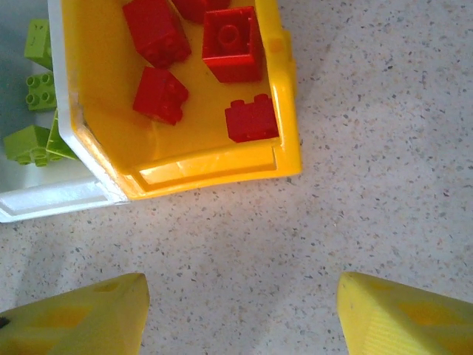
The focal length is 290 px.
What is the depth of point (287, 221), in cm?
20.6
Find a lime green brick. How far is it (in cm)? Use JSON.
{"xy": [56, 146], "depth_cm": 20.4}
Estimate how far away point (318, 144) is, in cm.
20.4
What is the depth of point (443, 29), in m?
0.188
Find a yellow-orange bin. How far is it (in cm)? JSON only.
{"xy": [96, 44], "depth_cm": 17.8}
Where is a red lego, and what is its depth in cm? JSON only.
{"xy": [161, 95], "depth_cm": 19.9}
